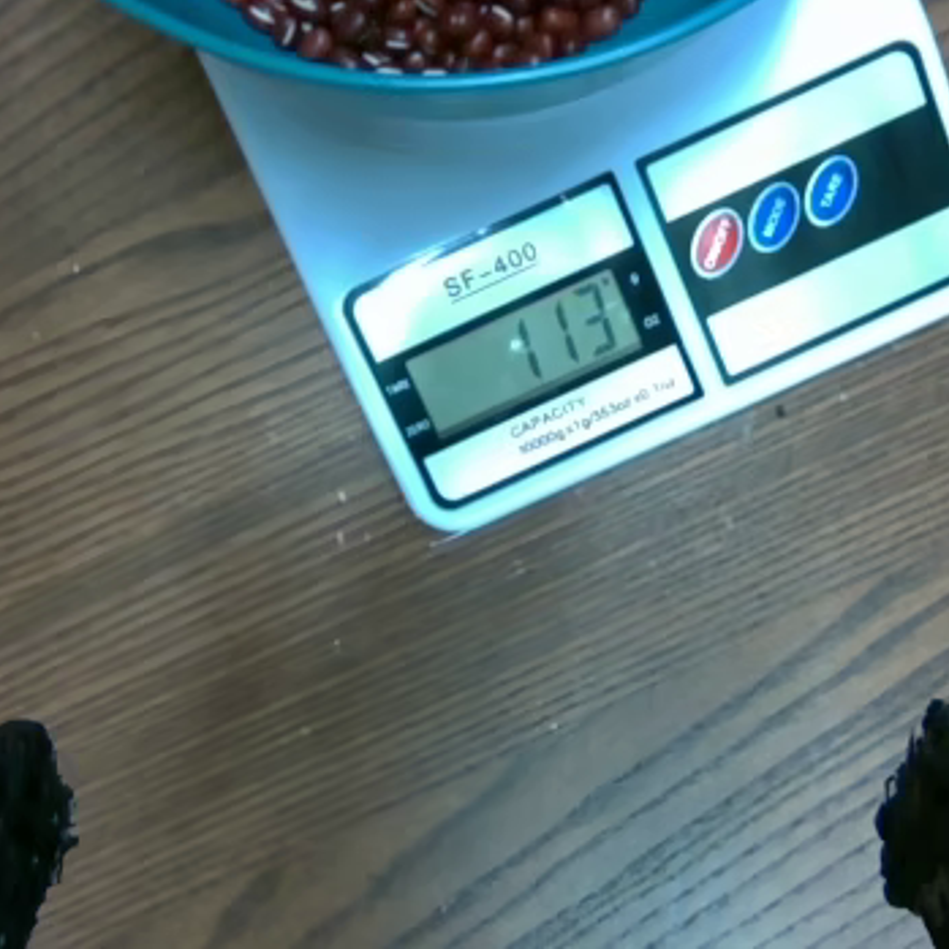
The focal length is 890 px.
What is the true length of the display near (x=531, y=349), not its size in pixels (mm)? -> 52 millimetres.
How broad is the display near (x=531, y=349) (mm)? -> 19 millimetres.
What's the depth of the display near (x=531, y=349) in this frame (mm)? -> 205 millimetres.
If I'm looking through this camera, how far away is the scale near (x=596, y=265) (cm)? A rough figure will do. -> 20 centimetres.
